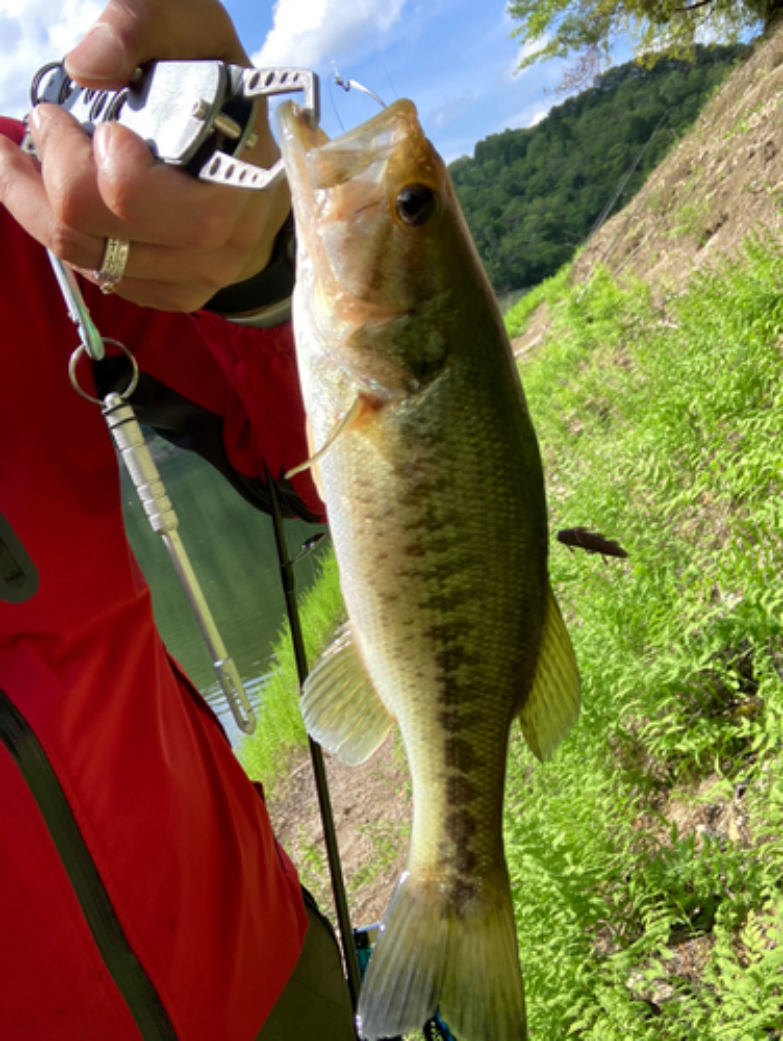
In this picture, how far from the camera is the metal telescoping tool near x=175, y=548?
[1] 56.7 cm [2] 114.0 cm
[1] 56.7 cm
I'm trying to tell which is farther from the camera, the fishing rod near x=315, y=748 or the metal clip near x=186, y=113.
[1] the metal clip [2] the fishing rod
[2] the fishing rod
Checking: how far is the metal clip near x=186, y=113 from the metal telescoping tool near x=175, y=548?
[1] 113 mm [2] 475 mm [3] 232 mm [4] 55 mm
[3] 232 mm
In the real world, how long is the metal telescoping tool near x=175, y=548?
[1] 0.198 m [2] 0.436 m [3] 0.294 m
[1] 0.198 m
